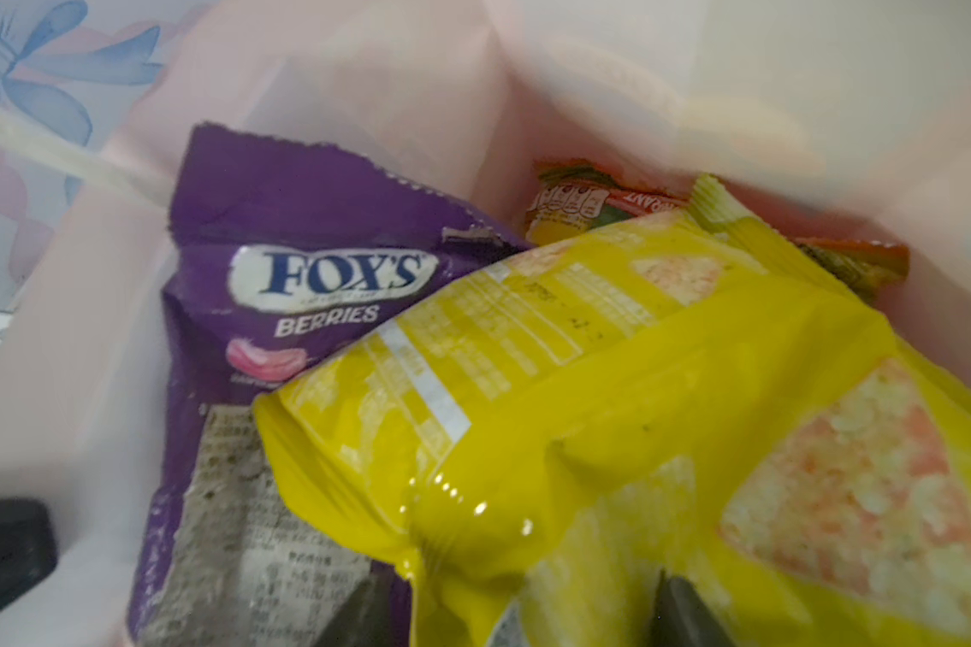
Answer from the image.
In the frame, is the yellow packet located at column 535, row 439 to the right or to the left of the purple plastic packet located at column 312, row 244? right
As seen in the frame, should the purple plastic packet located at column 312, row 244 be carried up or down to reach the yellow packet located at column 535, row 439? down
